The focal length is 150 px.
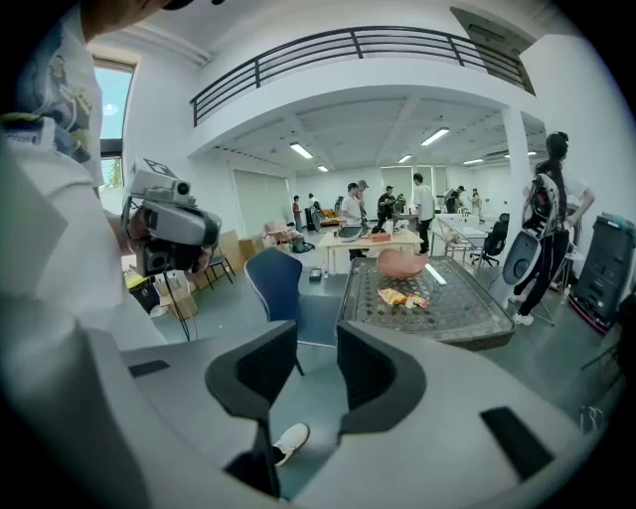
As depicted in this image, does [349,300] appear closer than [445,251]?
Yes

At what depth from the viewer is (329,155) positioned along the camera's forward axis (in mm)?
4779

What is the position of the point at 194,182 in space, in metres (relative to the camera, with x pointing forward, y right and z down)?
(2.316, -2.399, -1.327)

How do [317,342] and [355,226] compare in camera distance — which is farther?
[355,226]

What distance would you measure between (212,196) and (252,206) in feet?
4.53

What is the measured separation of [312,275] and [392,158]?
5.37 m

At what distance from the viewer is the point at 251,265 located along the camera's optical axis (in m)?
0.69

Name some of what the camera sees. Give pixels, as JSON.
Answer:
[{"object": "white shoe", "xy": [289, 437]}]

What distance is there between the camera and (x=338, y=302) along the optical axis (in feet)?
3.09

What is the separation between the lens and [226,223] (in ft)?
10.31

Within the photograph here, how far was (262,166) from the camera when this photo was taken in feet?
14.34

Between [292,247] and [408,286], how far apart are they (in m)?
3.81

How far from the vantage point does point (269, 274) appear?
753 mm

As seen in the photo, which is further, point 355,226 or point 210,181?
point 210,181

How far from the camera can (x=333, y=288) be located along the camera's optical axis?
1825mm

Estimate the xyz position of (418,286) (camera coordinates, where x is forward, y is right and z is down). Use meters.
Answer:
(0.584, 0.457, 0.165)

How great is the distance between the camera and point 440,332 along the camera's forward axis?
1.117 feet

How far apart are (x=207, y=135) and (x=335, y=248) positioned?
2876mm
